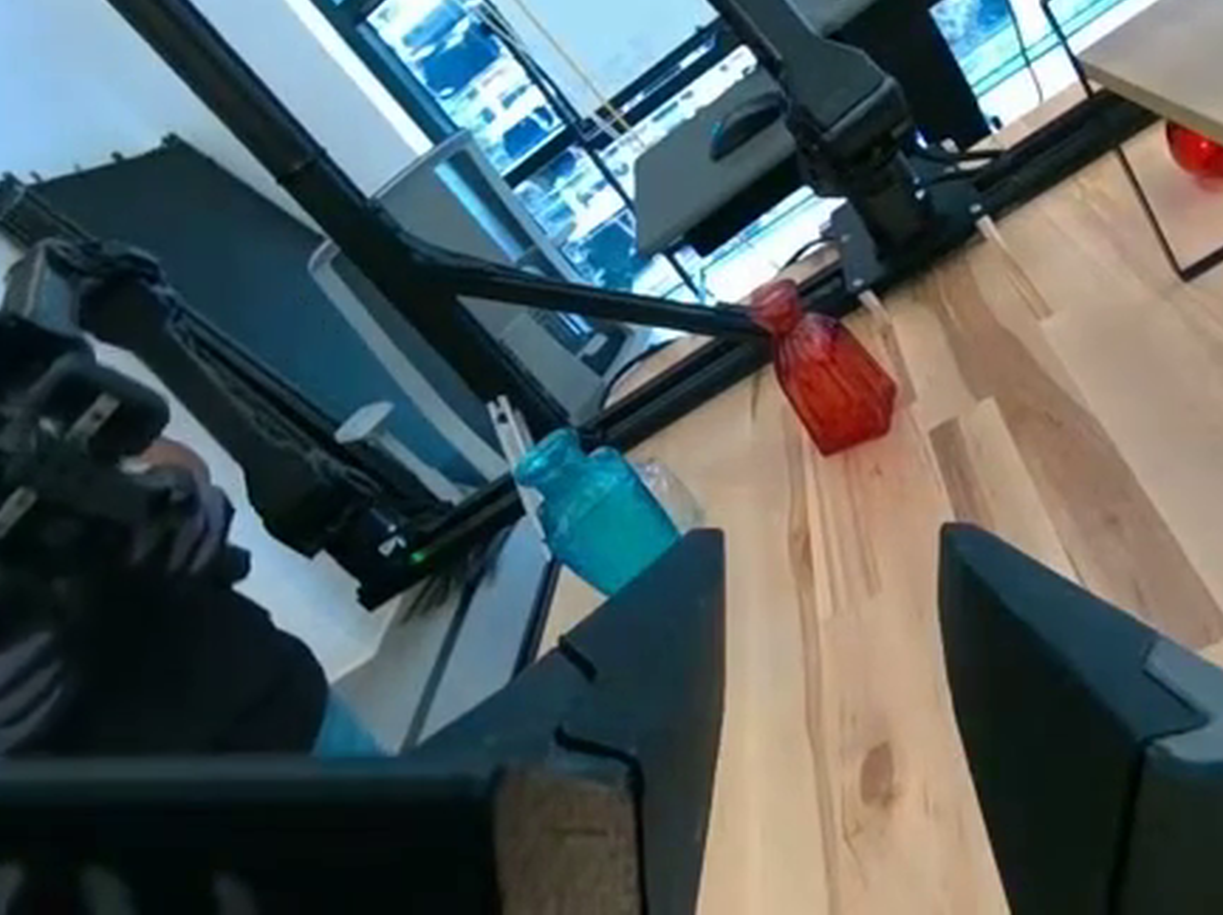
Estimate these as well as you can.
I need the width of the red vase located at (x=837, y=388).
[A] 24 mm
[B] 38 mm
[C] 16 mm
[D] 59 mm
D
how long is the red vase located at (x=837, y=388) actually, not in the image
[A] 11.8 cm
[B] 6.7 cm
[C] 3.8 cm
A
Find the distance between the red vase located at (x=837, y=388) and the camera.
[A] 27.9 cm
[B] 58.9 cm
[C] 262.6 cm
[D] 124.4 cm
B
